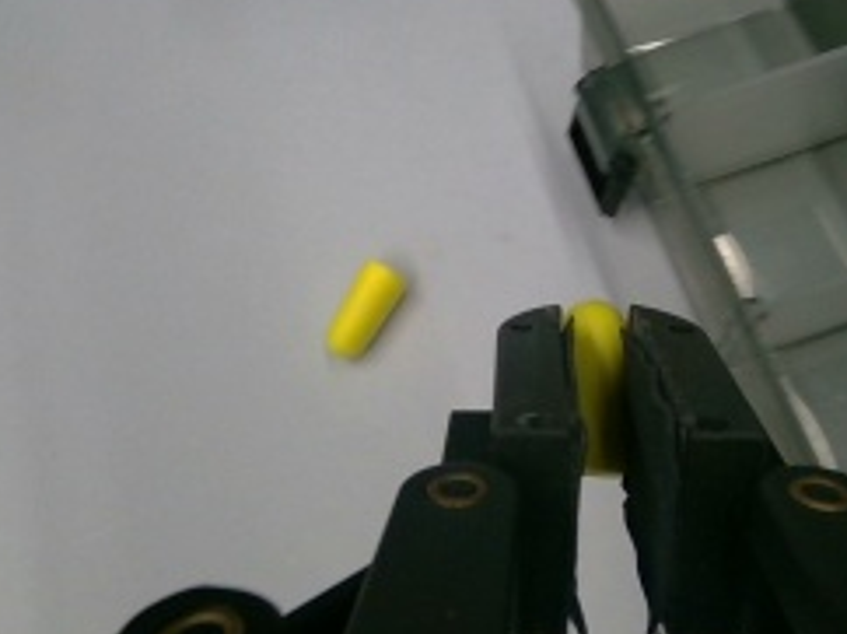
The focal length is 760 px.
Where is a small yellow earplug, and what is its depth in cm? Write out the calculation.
Location: (593, 352)
Opposite edges: (592, 299), (615, 476)
Size in the image = √((615 − 592)² + (476 − 299)²) = 178 px
Actual size ≈ 2.2 cm
Distance = focal length × actual size ÷ size in the image = 760 × 2.2 ÷ 178 = 9.4 cm
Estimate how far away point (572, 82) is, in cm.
21.9
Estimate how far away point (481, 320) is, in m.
0.196
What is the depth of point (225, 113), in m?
0.224
